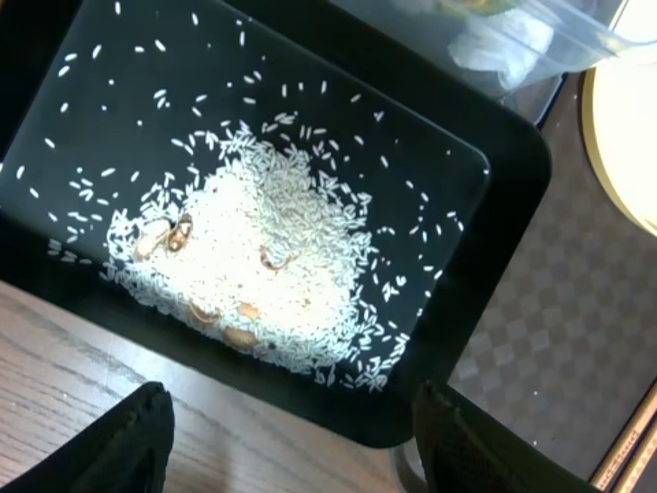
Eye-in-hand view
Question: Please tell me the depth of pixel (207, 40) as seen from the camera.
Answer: about 24 cm

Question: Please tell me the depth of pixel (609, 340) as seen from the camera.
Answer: about 30 cm

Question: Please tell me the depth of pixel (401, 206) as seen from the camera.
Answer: about 26 cm

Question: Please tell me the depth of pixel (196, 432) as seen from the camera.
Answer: about 25 cm

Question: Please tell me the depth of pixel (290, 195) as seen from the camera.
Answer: about 25 cm

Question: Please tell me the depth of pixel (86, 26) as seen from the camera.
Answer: about 22 cm

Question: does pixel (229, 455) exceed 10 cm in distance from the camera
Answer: yes

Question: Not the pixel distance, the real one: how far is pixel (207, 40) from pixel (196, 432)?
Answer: about 22 cm

